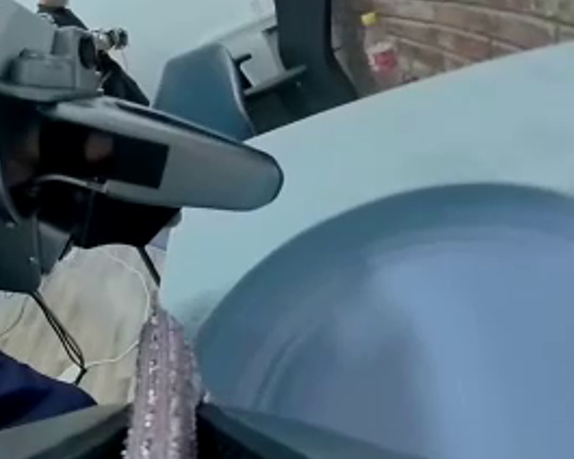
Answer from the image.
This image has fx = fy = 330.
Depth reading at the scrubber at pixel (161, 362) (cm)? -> 9.6cm.
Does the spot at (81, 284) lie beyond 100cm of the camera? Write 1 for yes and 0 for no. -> 1
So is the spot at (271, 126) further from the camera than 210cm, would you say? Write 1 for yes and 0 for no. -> 0
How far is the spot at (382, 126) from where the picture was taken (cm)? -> 32.8cm.
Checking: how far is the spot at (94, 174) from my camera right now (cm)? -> 11.5cm.
